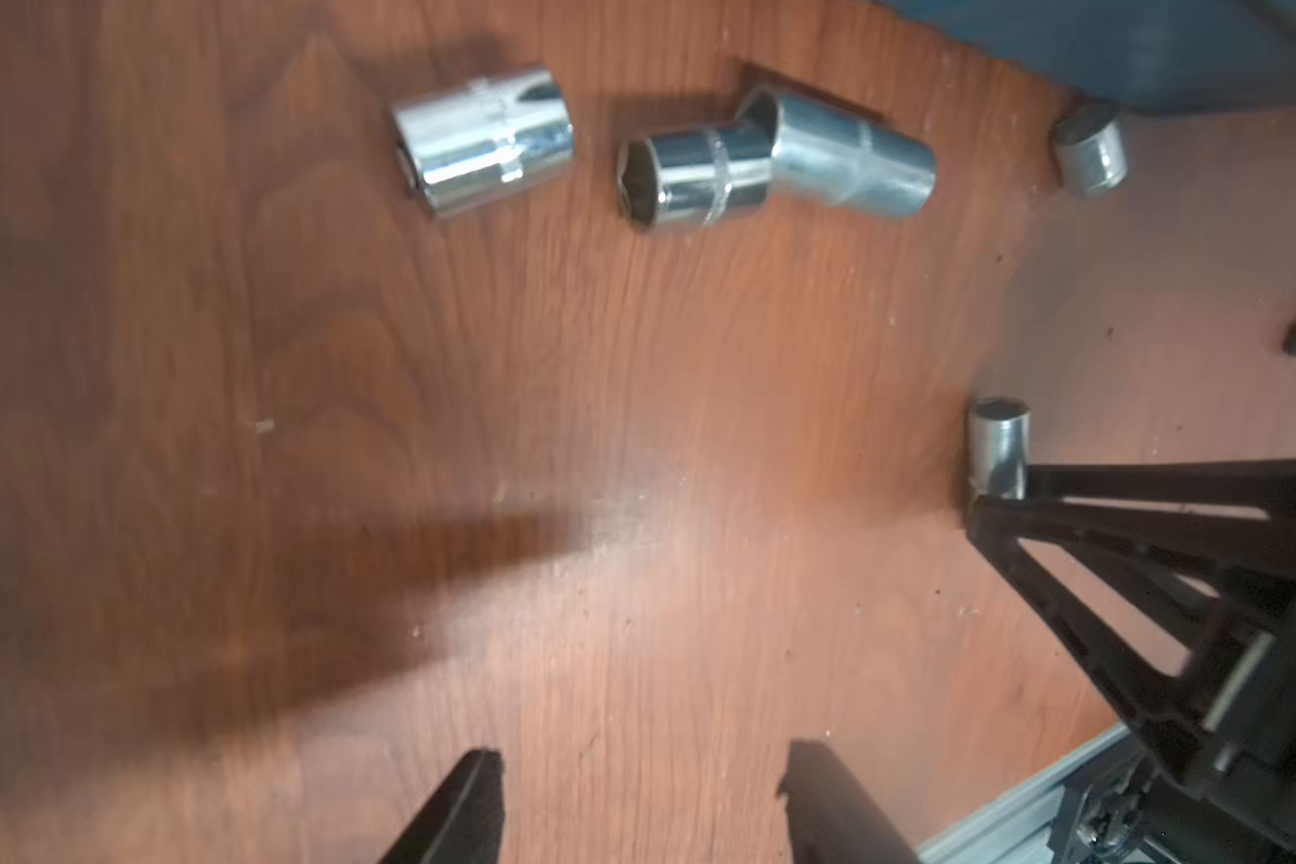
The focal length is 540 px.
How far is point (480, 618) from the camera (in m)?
0.117
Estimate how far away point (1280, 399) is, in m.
0.339
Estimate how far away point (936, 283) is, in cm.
16.1
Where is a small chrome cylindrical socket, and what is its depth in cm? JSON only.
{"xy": [486, 139], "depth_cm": 8.1}
